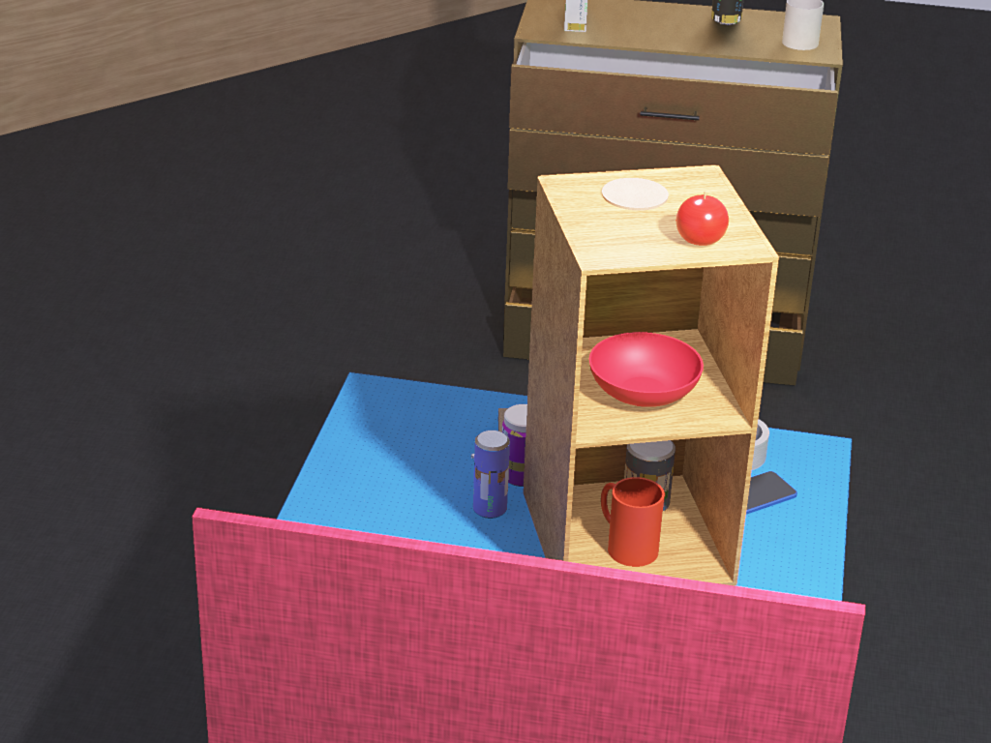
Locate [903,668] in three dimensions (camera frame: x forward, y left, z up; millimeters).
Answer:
(3822, -843, -613)

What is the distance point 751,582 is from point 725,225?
59.7 cm

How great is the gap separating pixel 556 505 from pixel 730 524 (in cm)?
26.5

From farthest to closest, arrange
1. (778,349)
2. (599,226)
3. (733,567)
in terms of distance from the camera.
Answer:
(778,349) → (733,567) → (599,226)

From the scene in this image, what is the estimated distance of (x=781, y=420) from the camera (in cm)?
458.9

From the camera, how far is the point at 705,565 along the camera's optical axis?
9.069 feet

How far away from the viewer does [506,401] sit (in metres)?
3.137

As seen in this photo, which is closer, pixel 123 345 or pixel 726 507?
pixel 726 507

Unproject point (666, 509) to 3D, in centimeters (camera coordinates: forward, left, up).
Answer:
(287.3, -26.5, -21.4)

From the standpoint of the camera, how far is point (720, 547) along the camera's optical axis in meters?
2.781

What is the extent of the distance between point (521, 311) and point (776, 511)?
6.181 ft

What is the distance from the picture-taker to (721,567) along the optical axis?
2.762 metres

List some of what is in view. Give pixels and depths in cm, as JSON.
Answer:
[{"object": "bowl", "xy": [645, 368], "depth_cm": 269.7}, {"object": "can", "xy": [491, 474], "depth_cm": 280.9}]

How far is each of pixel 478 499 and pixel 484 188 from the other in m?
2.874

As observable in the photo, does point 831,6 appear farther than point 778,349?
Yes

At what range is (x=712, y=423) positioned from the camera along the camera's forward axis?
259.6cm

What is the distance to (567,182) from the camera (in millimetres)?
2609

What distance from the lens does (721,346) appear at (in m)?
2.698
